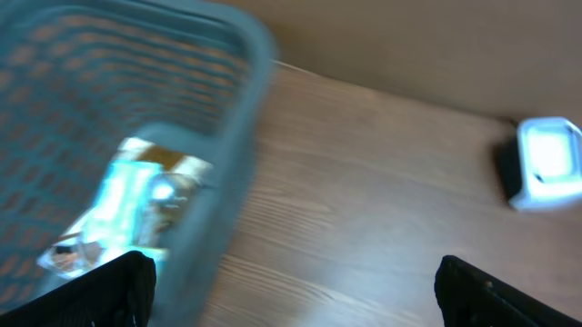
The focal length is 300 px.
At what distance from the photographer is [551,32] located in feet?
1.269

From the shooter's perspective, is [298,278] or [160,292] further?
[298,278]

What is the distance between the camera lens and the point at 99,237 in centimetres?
40.5

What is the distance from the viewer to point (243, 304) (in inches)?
17.25

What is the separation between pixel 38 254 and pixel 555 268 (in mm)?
756

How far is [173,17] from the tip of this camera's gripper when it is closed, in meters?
0.297

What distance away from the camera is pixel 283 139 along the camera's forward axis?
546mm

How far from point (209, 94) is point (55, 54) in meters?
0.180

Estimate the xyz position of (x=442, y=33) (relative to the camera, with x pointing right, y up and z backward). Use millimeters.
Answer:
(226, 198, -441)

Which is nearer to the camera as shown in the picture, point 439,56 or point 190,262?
point 190,262

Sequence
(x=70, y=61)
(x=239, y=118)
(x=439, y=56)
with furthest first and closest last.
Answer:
(x=439, y=56) → (x=70, y=61) → (x=239, y=118)

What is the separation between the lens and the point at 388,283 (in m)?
0.448

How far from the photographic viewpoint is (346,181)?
0.513 meters

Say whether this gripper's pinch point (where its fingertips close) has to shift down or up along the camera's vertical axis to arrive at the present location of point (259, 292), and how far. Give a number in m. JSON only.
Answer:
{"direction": "down", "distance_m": 0.161}

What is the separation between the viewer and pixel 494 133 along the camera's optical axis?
21.53 inches

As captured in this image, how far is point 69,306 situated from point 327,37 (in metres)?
0.543

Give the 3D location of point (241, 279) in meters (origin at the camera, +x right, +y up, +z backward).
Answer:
(-0.078, -0.177, -0.452)

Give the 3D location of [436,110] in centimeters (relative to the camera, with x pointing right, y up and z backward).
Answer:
(28.0, 10.4, -56.8)

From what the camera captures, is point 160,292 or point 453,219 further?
point 453,219

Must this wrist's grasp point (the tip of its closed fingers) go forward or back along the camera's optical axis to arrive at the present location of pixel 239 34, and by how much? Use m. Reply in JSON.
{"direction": "forward", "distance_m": 0.178}

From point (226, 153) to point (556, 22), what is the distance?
0.451m

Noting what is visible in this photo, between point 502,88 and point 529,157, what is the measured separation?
0.425 ft

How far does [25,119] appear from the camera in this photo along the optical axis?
337 millimetres

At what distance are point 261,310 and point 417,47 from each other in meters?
0.480

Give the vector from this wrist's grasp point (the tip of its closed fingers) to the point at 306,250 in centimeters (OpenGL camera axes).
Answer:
(2.4, -10.3, -37.3)

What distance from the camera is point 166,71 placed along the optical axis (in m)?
0.376

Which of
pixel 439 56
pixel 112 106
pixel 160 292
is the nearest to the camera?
pixel 160 292
